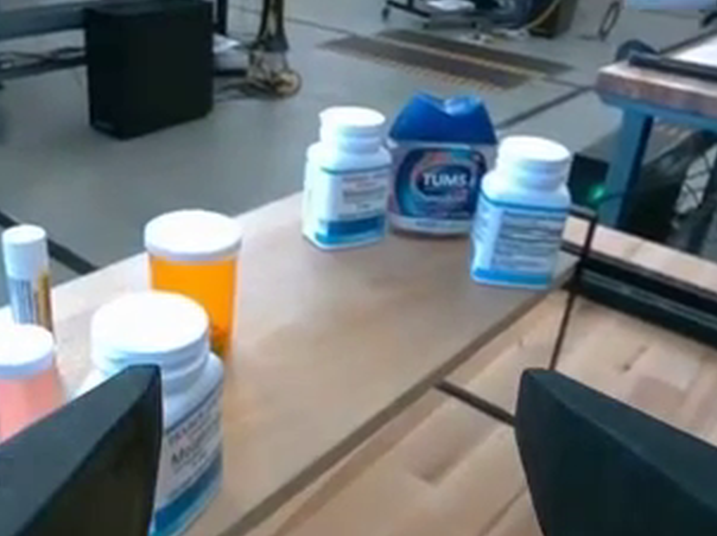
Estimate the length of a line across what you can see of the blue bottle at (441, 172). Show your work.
Physical size: about 8.7 cm
Edges: (441, 100), (441, 233)
Size in the image = 233 - 100 = 133 px
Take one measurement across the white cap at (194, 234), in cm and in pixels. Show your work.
Physical size: about 4.4 cm
Edges: (146, 234), (240, 234)
Size in the image = 240 - 146 = 94 px
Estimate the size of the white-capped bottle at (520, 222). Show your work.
Physical size: about 8.8 cm
Edges: (512, 286), (531, 138)
Size in the image = sqrt((531 - 512)^2 + (286 - 138)^2) = 149 px
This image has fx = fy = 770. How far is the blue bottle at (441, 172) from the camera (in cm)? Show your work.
Distance from the camera = focal length * physical size / size in the image = 770 * 8.7 / 133 = 50.4 cm
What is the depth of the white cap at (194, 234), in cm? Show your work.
Distance from the camera = focal length * physical size / size in the image = 770 * 4.4 / 94 = 36.0 cm
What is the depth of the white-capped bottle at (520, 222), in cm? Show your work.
Distance from the camera = focal length * physical size / size in the image = 770 * 8.8 / 149 = 45.5 cm
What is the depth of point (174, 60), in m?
3.727
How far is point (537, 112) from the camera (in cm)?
404.3
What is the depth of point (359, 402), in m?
0.357
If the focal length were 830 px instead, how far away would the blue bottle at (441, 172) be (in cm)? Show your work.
Distance from the camera = focal length * physical size / size in the image = 830 * 8.7 / 133 = 54.3 cm
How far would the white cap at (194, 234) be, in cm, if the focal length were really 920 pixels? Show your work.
Distance from the camera = focal length * physical size / size in the image = 920 * 4.4 / 94 = 43.1 cm
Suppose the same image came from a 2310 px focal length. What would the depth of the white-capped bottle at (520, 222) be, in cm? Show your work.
Distance from the camera = focal length * physical size / size in the image = 2310 * 8.8 / 149 = 136.4 cm
